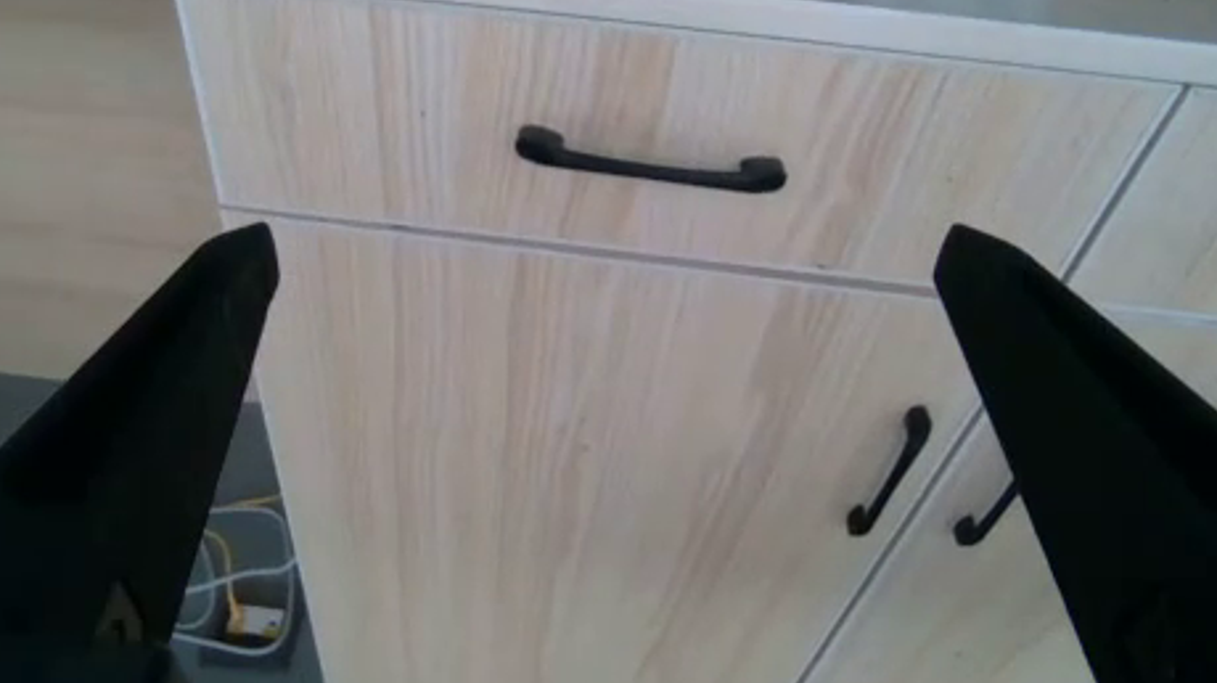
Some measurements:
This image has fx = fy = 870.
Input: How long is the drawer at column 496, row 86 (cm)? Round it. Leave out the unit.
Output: 43
